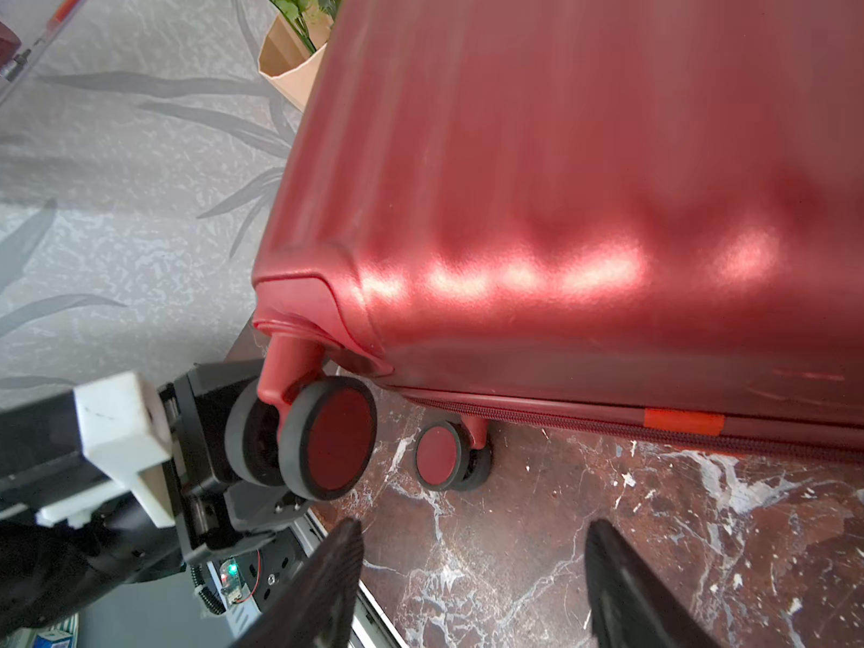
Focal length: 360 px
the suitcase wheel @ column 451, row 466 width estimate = 2.7 inches
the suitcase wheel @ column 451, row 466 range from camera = 12.1 inches
